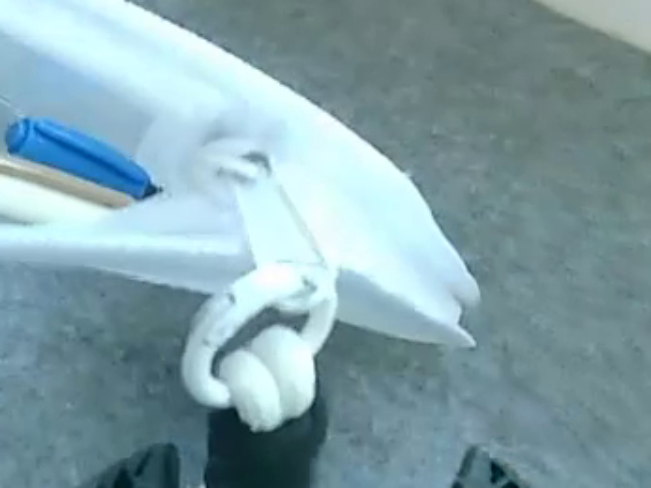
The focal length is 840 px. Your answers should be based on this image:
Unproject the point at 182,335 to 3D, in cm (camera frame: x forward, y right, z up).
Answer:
(31.8, -5.4, -3.5)

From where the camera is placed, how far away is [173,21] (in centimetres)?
46.5

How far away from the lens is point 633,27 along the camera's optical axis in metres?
0.454

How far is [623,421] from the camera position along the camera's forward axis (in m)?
0.300

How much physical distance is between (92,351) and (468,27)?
0.271m

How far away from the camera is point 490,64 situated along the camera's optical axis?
44.4cm

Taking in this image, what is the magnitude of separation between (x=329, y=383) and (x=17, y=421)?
112 millimetres

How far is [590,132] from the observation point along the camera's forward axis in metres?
0.409

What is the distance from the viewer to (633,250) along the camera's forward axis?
0.358 m

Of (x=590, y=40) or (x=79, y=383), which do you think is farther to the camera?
(x=590, y=40)

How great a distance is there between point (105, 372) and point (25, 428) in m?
0.035

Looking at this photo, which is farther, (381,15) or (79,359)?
(381,15)

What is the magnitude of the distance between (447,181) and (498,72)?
8.6 cm

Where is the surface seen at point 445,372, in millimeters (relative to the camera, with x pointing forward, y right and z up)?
(310, 43, -47)

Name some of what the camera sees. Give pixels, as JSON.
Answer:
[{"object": "white looped zipper cord", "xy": [257, 366]}]

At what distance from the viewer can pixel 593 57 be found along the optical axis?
1.474 feet

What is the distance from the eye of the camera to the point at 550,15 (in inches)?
18.63

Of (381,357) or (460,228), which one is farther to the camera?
(460,228)
